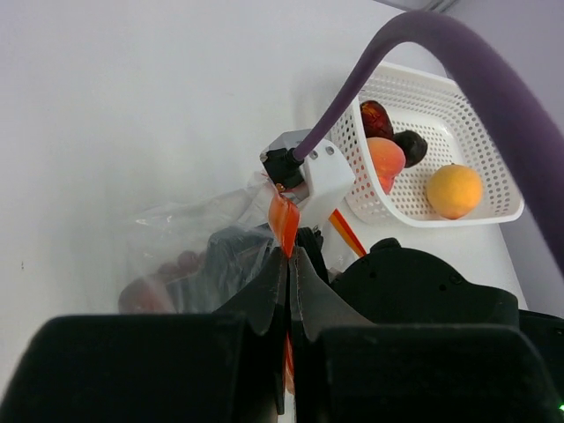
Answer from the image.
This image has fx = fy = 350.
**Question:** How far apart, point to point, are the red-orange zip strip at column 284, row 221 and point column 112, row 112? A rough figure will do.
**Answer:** ~314 mm

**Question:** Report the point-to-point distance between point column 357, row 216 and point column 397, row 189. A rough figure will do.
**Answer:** ~107 mm

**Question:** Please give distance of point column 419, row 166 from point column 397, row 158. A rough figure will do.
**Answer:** ~168 mm

